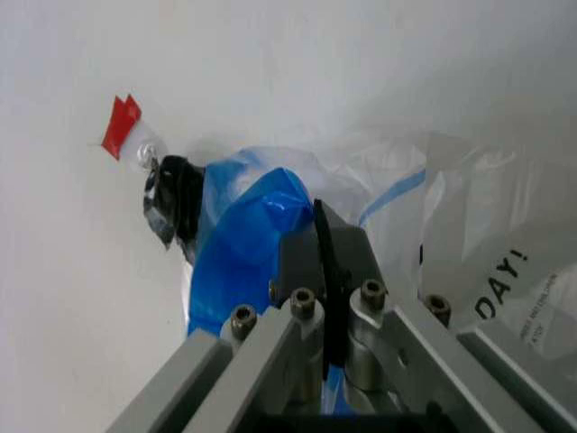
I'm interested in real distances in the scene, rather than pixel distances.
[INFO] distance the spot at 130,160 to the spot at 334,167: 20.9 centimetres
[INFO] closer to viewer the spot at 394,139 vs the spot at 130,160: the spot at 394,139
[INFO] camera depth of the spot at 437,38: 23.4 centimetres
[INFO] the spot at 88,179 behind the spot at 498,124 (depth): 9.0 centimetres
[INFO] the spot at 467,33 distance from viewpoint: 22.9 centimetres
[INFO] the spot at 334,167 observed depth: 26.7 centimetres
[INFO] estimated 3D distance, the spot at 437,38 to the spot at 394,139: 6.7 centimetres
